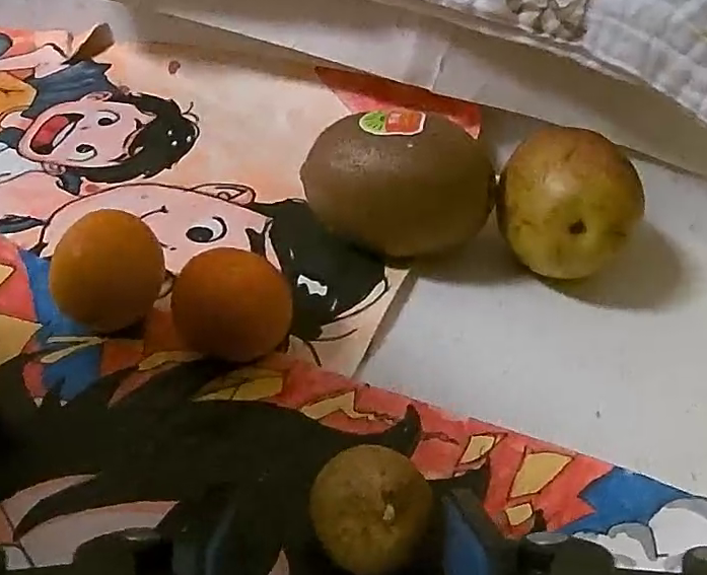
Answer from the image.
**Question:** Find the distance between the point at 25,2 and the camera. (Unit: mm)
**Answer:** 379 millimetres

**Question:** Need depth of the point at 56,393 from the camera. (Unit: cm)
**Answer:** 19.4 centimetres

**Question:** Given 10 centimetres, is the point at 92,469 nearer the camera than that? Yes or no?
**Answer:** no

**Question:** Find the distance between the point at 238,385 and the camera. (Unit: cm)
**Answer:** 20.3 centimetres

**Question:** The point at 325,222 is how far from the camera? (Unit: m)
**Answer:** 0.257 metres

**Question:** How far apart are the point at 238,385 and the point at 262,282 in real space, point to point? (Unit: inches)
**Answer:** 1.1 inches

